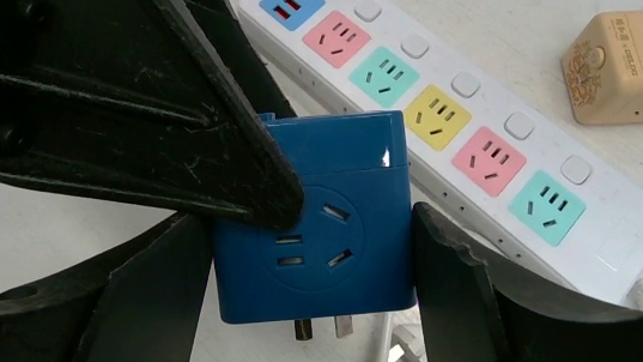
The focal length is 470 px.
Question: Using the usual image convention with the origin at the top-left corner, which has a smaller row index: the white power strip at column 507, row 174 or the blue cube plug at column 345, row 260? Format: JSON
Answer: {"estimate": "the white power strip"}

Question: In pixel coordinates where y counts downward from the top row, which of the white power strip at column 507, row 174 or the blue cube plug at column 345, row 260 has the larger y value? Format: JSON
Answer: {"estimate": "the blue cube plug"}

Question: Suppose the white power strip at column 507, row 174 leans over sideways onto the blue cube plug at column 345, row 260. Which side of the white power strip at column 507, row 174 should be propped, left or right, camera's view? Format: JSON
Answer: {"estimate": "left"}

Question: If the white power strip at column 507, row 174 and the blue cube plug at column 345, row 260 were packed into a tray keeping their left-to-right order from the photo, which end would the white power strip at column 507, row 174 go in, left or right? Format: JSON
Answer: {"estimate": "right"}

